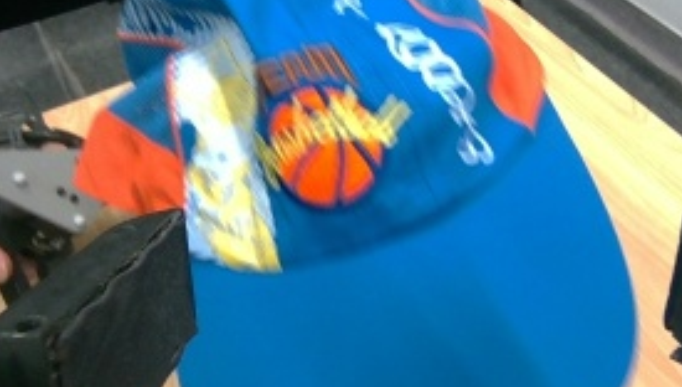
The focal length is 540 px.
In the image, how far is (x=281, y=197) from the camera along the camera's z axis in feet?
0.53

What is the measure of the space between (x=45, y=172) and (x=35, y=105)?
4.158 ft

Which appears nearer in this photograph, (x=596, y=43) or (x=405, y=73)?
(x=405, y=73)

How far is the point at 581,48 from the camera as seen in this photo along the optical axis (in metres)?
1.51

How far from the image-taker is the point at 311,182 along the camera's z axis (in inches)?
5.93

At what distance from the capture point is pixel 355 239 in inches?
6.59

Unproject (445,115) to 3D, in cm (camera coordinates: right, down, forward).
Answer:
(3.0, -2.2, 15.4)

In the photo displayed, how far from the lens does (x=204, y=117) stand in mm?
177

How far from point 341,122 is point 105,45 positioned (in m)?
1.56

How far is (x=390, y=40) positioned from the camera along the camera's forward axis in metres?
0.16

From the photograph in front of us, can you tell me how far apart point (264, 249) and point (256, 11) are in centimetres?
7.3

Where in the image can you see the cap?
(393, 234)

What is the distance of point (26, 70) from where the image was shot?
4.818 feet

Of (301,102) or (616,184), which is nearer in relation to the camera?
(301,102)

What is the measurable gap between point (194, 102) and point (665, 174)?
427mm

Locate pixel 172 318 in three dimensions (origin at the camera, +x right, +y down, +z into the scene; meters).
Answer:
(-0.026, 0.020, 0.087)

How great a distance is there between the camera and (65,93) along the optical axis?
4.655 feet
